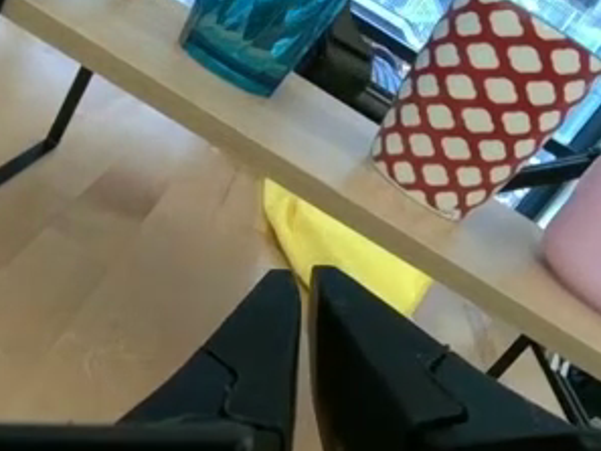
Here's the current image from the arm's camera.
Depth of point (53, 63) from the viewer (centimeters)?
64.0 cm.
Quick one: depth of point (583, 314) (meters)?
0.362 m.
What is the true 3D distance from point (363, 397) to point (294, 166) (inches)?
8.6 in.
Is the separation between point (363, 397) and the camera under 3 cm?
Nope.
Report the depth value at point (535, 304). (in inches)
12.9 in.
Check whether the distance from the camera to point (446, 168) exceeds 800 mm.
Nope.
